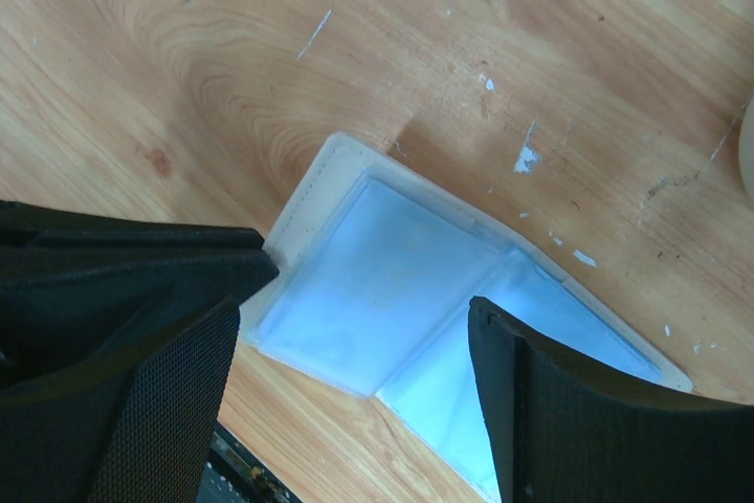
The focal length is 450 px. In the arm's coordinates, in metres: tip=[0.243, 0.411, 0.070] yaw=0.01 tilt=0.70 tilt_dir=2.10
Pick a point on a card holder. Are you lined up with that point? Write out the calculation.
Card holder: at (402, 284)
Where the gripper would land if lowered vertically: (374, 288)
Error right in the picture ≈ 0.009 m
Error up in the picture ≈ 0.002 m
Picture right, in the arm's axes = (cos(yaw), sin(yaw)) = (cos(0.01), sin(0.01)) = (1.000, 0.010)
Picture up, in the arm's axes = (-sin(yaw), cos(yaw)) = (-0.010, 1.000)
Move = error right × picture right + error up × picture up = 0.009 × (1.000, 0.010) + 0.002 × (-0.010, 1.000) = (0.009, 0.002) m
Target = tip + move = (0.243, 0.411) + (0.009, 0.002) = (0.252, 0.413) m
Length of the move = √(0.009² + 0.002²) = 0.009 m
Lined up (within 0.02 m)? 0.009 < 0.02, so yes
